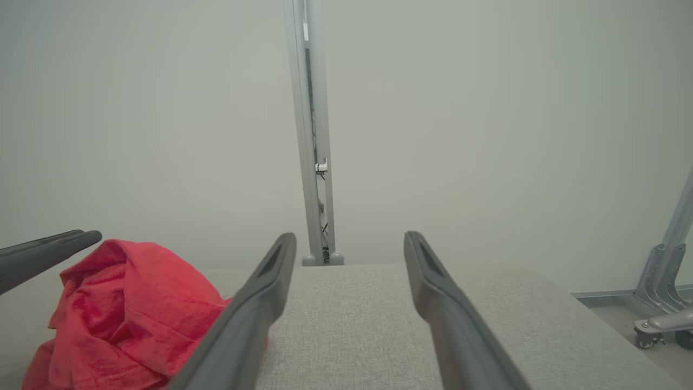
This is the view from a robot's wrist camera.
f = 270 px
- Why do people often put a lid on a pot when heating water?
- A lid traps heat and steam, so the water boils faster.
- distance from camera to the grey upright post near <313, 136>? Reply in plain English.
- Roughly 0.640 m.
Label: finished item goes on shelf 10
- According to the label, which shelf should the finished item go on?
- The finished item should go on shelf 10.
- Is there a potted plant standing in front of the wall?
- No, there isn't.
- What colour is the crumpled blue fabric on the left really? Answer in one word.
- Red
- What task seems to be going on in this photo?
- A robot seems to be handling a crumpled piece of fabric on a padded surface.
